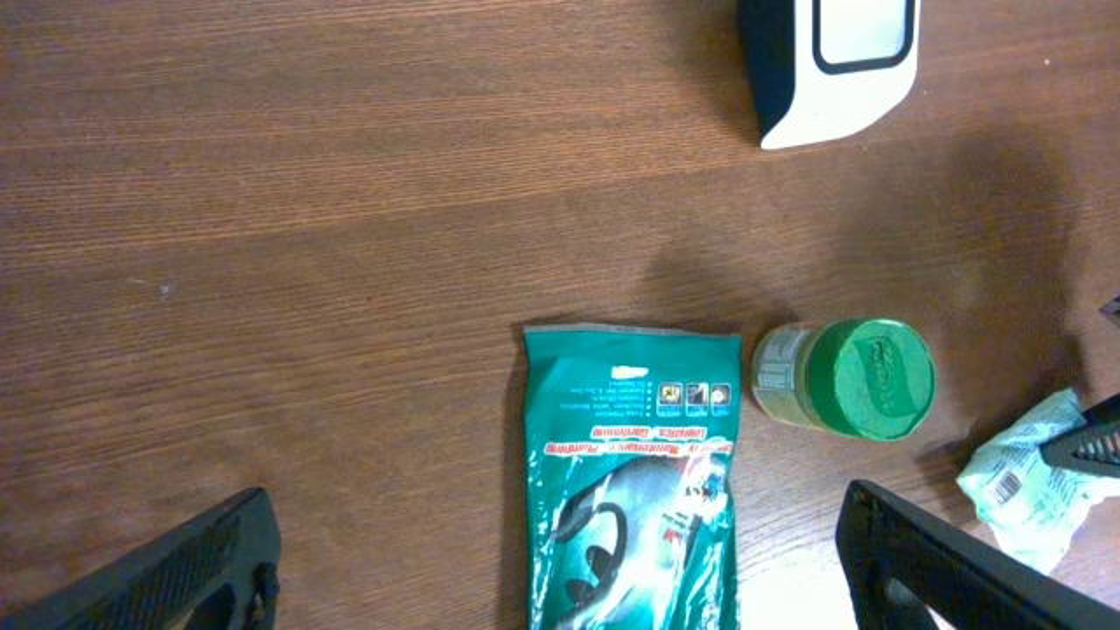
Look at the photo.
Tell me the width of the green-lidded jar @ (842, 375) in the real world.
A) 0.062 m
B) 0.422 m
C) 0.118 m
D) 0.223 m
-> A
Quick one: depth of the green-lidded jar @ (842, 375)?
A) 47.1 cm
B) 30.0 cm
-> B
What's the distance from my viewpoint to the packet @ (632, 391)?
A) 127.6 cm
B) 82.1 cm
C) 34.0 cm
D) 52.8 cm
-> C
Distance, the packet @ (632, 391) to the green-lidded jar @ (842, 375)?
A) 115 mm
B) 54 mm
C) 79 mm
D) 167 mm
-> A
